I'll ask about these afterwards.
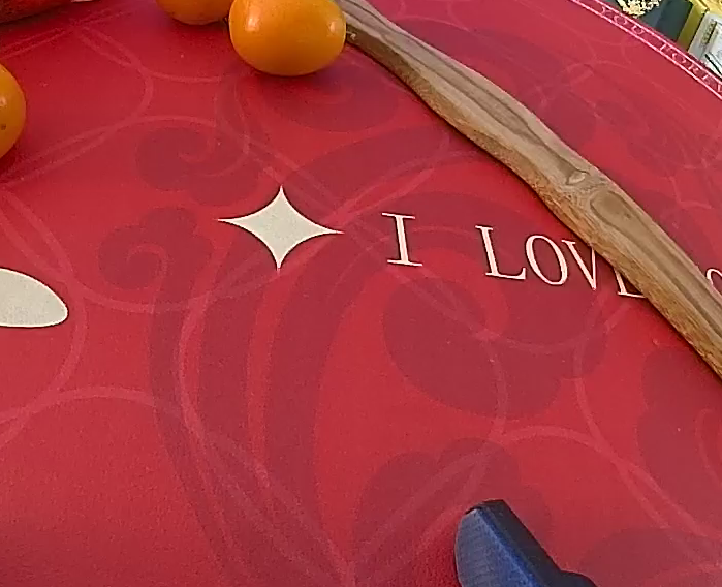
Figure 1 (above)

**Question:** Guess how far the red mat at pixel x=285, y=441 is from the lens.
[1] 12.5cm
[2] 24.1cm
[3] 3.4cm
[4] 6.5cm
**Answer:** [1] 12.5cm

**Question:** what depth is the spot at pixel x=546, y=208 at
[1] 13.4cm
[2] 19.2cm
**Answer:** [2] 19.2cm

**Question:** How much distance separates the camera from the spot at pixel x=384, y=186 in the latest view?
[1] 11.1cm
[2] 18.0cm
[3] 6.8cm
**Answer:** [2] 18.0cm

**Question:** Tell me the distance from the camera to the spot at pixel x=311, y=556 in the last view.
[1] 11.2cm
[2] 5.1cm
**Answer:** [1] 11.2cm

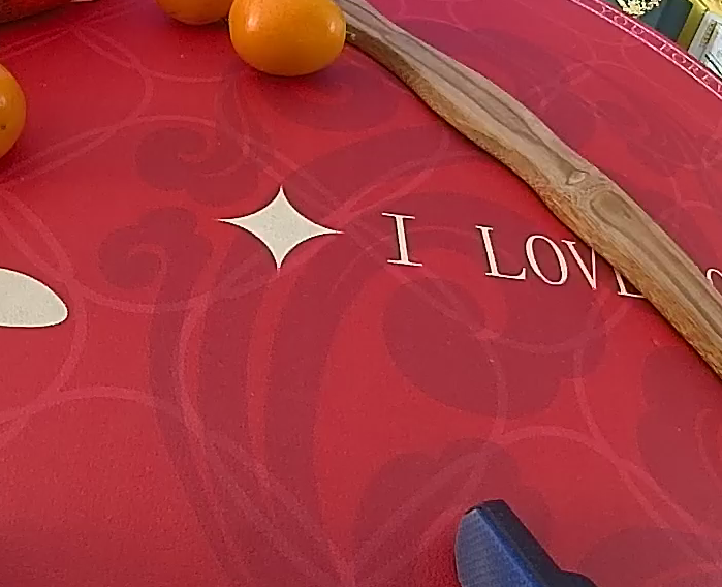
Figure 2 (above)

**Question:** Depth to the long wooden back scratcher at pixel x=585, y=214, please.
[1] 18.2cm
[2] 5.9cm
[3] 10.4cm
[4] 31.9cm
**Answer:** [1] 18.2cm

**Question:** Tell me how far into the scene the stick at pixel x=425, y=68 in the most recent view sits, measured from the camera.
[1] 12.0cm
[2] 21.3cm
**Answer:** [2] 21.3cm

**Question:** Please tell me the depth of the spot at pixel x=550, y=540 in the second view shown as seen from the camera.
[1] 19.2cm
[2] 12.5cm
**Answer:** [2] 12.5cm

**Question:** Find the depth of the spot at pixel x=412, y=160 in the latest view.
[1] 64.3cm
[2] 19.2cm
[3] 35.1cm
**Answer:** [2] 19.2cm

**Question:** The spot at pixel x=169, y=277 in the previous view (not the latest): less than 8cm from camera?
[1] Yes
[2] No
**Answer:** [2] No

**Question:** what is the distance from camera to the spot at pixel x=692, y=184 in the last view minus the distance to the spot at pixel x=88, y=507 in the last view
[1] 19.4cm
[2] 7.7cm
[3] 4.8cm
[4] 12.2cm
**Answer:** [4] 12.2cm

